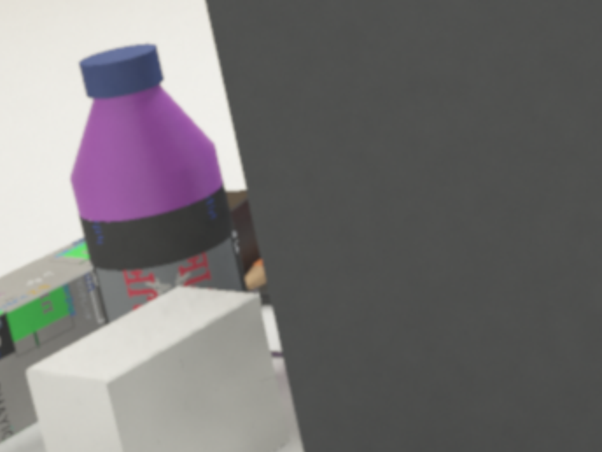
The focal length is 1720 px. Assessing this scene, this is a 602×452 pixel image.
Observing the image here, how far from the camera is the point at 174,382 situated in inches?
22.53

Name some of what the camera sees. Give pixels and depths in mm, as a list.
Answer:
- bottle [149, 188]: 628 mm
- box [161, 405]: 569 mm

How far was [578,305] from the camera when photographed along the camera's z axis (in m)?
0.422

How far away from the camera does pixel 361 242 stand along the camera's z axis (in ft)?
1.500

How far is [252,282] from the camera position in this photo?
0.778 metres

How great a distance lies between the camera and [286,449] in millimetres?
613
